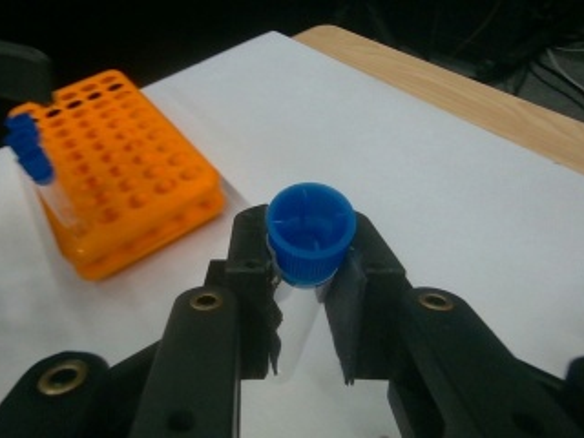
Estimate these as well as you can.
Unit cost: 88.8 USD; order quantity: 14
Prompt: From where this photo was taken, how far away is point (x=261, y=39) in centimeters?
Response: 55.3 cm

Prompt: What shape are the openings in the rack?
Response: The openings in the rack are round.

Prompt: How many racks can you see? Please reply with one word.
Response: One

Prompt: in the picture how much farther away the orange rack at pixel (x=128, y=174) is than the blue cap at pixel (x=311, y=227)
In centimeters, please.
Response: 22.8 cm

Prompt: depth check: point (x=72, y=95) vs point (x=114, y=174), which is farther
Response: point (x=72, y=95)

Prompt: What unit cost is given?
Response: The unit cost is 88.8 USD.

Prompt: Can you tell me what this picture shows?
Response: A black gripper holds a clear tube with a blue cap above a white surface, with an orange rack full of holes off to the left.

